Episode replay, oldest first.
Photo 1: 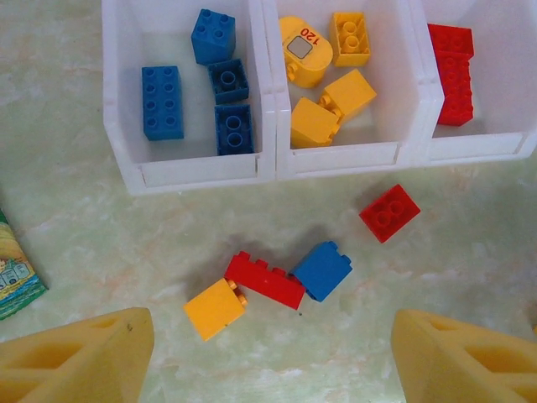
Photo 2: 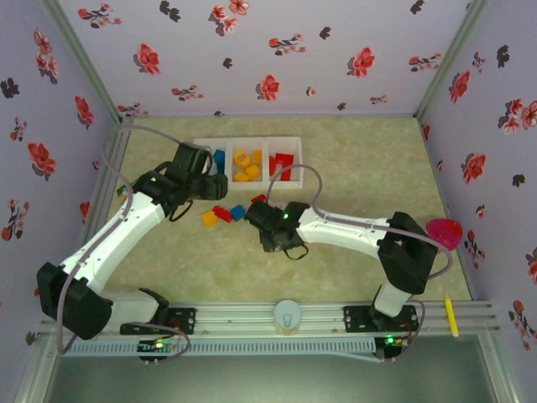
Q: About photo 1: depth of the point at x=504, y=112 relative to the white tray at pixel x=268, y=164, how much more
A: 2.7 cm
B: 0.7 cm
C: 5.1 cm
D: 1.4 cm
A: C: 5.1 cm
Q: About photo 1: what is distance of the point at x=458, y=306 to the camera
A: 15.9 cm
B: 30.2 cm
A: B: 30.2 cm
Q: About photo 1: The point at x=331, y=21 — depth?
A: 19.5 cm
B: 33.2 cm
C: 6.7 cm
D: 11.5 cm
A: B: 33.2 cm
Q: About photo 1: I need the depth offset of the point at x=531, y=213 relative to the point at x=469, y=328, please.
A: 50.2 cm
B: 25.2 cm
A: B: 25.2 cm
